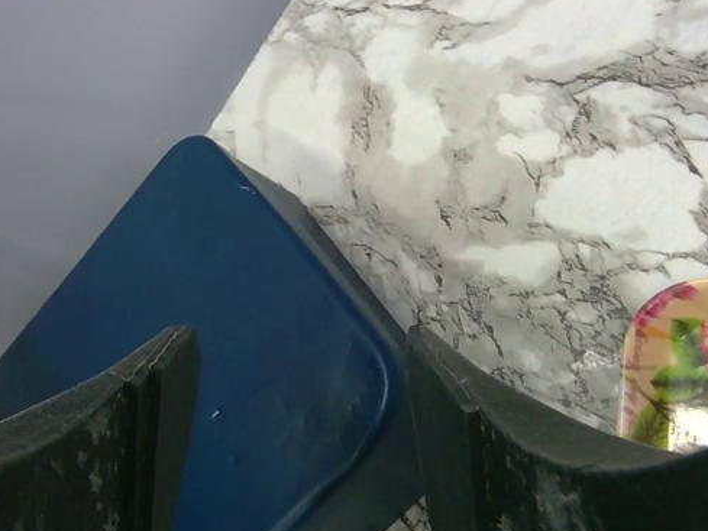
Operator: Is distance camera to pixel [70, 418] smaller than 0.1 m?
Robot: Yes.
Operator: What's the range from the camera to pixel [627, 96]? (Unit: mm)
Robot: About 219 mm.
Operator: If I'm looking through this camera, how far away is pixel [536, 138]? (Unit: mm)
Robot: Pixel [536, 138] sits about 235 mm away.
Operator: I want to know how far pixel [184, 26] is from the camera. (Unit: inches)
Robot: Somewhere near 15.4 in.
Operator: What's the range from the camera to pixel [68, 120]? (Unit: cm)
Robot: Looks like 37.3 cm.
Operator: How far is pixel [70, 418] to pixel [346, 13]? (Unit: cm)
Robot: Somewhere around 31.0 cm.
